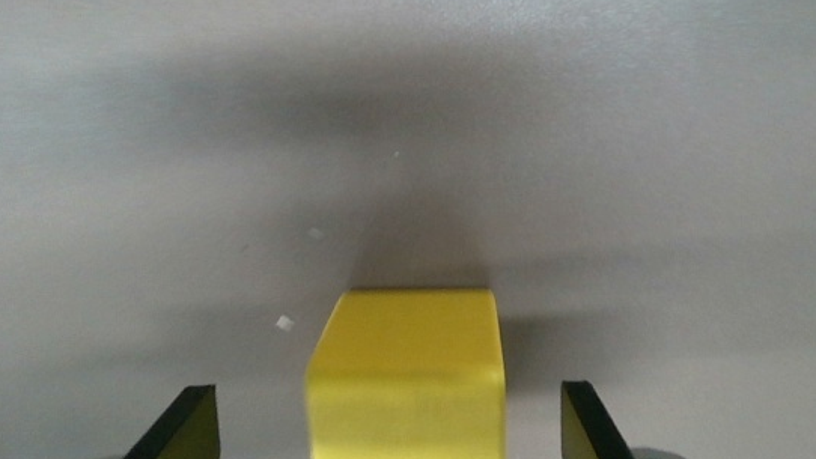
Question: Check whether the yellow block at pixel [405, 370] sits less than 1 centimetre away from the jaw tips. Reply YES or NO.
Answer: NO.

